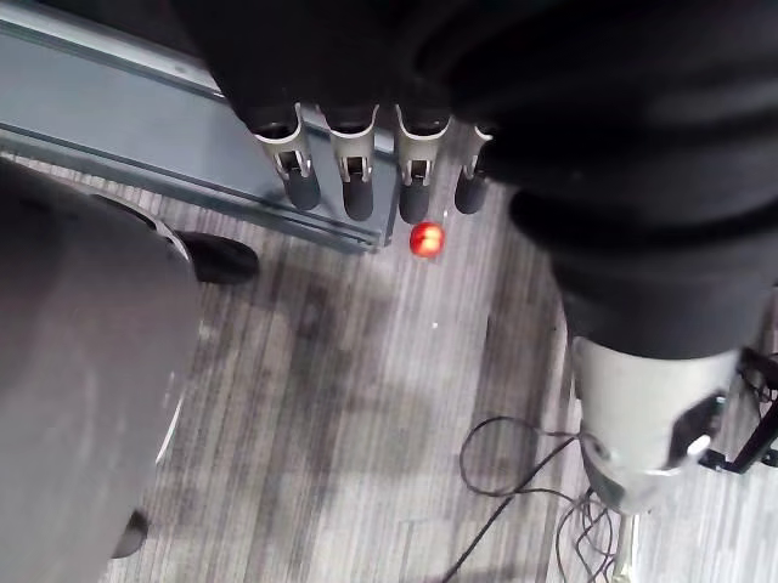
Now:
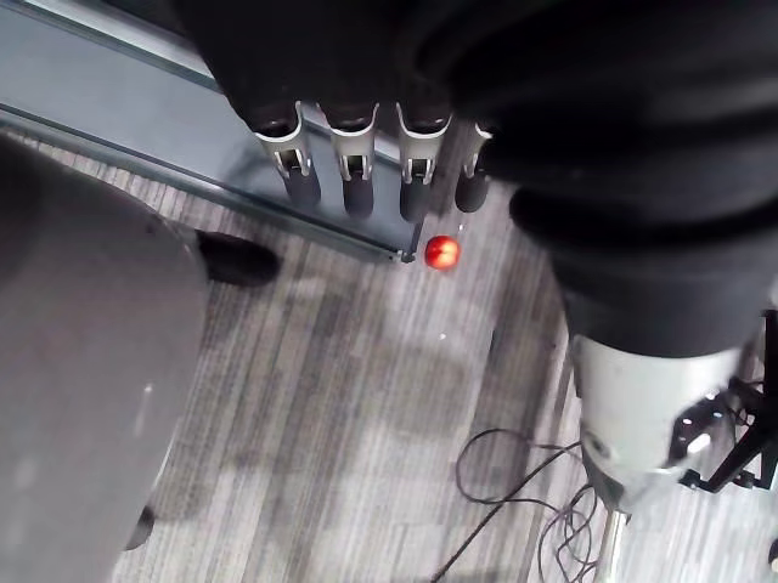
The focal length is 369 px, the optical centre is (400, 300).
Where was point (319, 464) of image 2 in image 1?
[315, 462]
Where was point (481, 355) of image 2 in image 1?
[478, 342]
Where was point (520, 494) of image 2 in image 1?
[532, 485]
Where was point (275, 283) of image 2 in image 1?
[257, 280]
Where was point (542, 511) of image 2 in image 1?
[557, 502]
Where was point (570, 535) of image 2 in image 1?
[589, 525]
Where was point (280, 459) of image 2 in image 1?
[273, 459]
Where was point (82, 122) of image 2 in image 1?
[42, 125]
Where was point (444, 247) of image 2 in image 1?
[428, 232]
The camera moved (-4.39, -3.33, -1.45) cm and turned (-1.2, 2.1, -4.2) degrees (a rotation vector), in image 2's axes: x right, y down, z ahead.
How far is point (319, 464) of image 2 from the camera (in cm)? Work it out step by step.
Same point in image 1: (315, 462)
Lens distortion: small
With the camera's turn undone = (315, 462) rotated by (1.2, -2.1, 4.2) degrees = (290, 447)
Parallax in x = 290 - 319 = -29 px
Pixels from centre = 290 - 400 = -110 px
Depth = (focal length × move right - pixels from centre × move ahead) / parallax = (369 × (-4.39) - (-110) × (-1.45)) / (-29) = (-1619.91 - 159.5) / (-29) = -1779.41 / (-29) = 61.4 cm
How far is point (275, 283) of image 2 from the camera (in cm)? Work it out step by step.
Same point in image 1: (257, 280)
Lens distortion: small
With the camera's turn undone = (257, 280) rotated by (1.2, -2.1, 4.2) degrees = (243, 261)
Parallax in x = 243 - 275 = -32 px
Pixels from centre = 243 - 400 = -157 px
Depth = (focal length × move right - pixels from centre × move ahead) / parallax = (369 × (-4.39) - (-157) × (-1.45)) / (-32) = (-1619.91 - 227.65) / (-32) = -1847.56 / (-32) = 57.7 cm
